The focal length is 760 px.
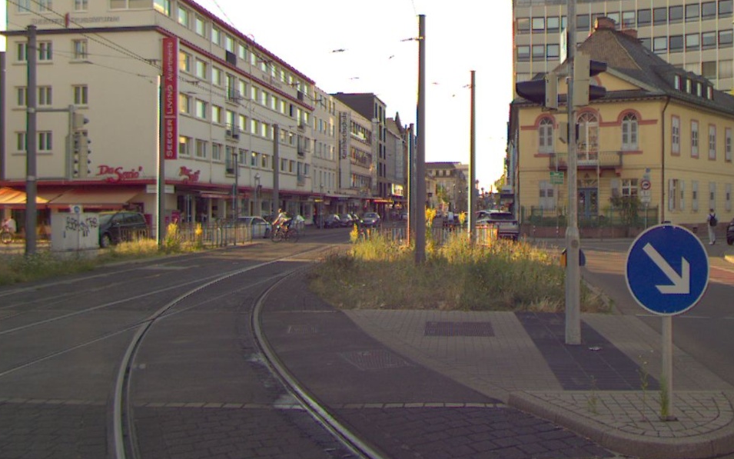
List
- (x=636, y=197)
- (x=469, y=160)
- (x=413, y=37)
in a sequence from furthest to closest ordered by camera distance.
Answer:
(x=636, y=197) → (x=469, y=160) → (x=413, y=37)

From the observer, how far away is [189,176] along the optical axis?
4988 cm

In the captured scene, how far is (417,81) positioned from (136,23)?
34.1m

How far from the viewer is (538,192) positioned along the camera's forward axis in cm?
5199

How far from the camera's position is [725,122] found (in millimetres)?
57977

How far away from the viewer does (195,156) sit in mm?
55091

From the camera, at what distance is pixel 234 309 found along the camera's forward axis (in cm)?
1188

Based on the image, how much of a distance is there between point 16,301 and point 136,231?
1909cm

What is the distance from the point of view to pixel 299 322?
409 inches

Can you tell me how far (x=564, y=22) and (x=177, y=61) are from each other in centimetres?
4369

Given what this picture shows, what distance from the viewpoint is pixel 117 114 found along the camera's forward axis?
160 ft

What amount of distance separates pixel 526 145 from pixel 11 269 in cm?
3936

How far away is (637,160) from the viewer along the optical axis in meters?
48.9

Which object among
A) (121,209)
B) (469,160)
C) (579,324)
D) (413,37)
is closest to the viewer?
(579,324)

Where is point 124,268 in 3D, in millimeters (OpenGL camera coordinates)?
(-6350, -972, -20366)

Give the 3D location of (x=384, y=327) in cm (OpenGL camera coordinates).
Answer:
(23, -118, -963)

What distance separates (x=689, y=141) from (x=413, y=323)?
48535 mm

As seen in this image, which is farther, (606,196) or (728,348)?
(606,196)

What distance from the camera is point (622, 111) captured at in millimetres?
49501

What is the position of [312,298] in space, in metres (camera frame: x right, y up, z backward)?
(-0.90, -1.12, -12.96)

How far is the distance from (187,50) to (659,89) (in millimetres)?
32360

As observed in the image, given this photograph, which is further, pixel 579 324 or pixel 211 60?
pixel 211 60
